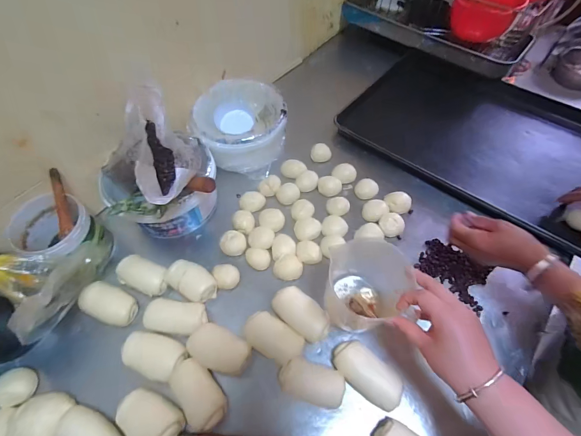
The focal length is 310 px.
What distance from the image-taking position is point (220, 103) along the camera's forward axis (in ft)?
2.490

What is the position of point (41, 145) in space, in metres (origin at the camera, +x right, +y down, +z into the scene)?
(-0.408, -0.118, 0.507)

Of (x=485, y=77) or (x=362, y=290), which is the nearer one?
(x=362, y=290)

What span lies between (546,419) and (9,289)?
25.73 inches

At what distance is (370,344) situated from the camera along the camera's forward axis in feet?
1.635

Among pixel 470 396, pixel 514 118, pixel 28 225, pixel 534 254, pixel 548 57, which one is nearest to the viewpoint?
pixel 470 396

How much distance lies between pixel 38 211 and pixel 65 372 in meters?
0.281

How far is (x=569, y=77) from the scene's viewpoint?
6.480 ft

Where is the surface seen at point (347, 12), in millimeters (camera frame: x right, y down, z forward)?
(169, -613, 929)

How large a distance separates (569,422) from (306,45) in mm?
1039

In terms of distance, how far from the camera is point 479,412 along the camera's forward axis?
30.3cm

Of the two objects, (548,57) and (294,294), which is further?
(548,57)

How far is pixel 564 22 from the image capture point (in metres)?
1.925

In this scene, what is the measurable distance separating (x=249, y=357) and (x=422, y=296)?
0.915 ft

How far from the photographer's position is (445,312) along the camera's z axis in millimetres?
330

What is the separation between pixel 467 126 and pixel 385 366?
61.8 centimetres

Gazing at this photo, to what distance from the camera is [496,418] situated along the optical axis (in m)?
0.297

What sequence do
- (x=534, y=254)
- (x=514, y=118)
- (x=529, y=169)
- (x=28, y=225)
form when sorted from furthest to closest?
(x=514, y=118)
(x=529, y=169)
(x=28, y=225)
(x=534, y=254)

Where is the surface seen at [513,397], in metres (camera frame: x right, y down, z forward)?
(0.220, 0.178, 0.304)

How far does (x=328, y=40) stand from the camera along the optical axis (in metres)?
0.996

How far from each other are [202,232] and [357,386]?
39.9 centimetres

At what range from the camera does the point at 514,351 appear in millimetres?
487

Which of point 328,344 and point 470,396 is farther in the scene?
point 328,344
